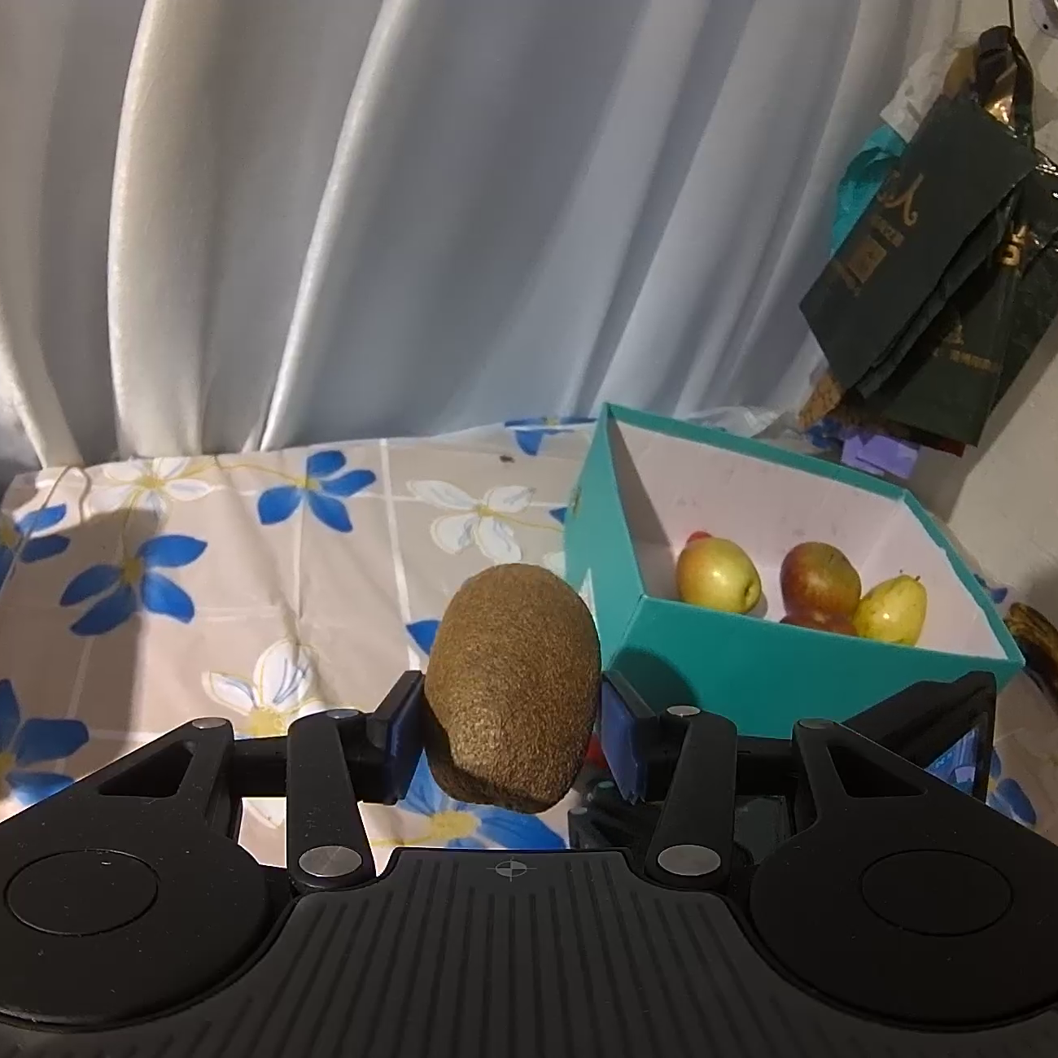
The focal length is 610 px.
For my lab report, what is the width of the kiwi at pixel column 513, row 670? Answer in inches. 1.5 inches.
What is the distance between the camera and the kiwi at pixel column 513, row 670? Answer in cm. 12.6 centimeters.
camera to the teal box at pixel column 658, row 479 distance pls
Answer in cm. 45.4 centimeters.
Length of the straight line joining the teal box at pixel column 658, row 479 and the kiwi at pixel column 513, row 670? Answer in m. 0.355 meters.
